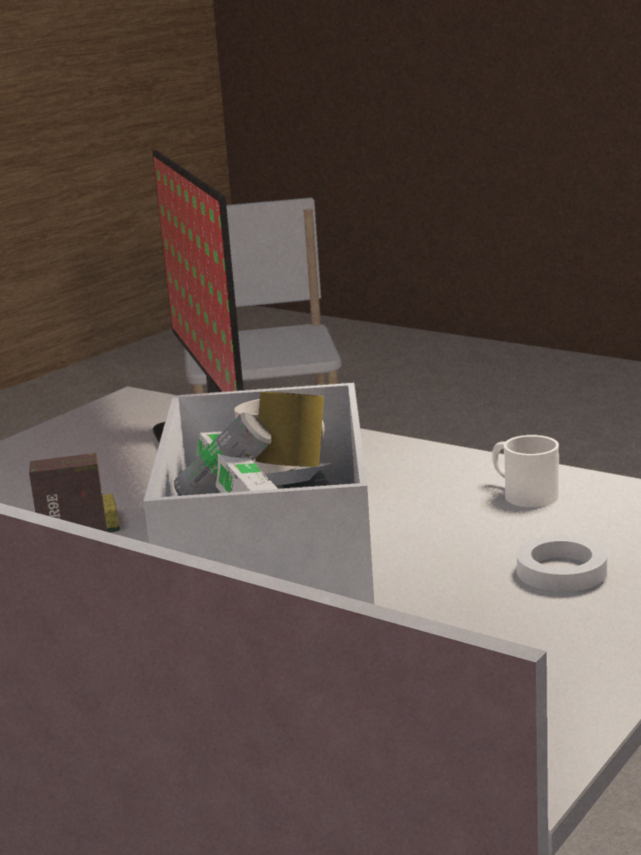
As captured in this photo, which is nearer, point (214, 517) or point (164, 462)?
point (214, 517)

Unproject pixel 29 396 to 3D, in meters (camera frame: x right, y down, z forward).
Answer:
(-1.129, -0.122, 5.022)

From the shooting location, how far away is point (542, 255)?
5034 mm

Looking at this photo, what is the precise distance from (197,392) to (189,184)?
1.689 m

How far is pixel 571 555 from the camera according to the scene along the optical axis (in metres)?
1.661

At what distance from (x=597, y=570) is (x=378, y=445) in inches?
22.73

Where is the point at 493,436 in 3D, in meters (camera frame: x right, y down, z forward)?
(0.573, 0.029, 4.280)

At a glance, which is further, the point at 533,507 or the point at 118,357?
the point at 118,357

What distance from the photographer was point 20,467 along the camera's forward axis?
2.103m

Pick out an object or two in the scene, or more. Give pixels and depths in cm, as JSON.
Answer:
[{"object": "monitor", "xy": [199, 275], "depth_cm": 200.1}]

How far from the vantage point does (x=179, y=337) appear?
228.7 centimetres

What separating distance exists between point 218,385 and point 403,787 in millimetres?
934

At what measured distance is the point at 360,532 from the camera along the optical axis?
4.979 ft

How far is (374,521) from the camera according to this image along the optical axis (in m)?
1.811

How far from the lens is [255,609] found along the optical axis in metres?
1.222

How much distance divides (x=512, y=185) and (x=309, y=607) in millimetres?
4067

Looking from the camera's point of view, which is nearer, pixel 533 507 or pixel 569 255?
pixel 533 507

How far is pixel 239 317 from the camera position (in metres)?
5.901
